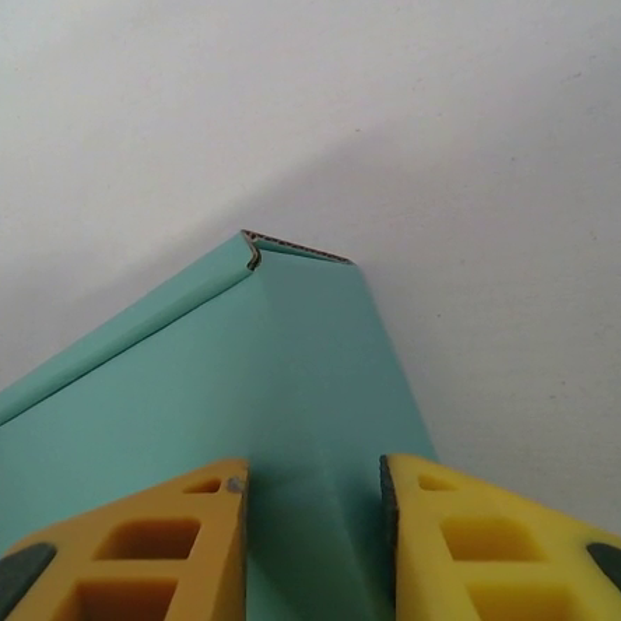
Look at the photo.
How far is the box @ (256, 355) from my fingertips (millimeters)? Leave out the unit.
26
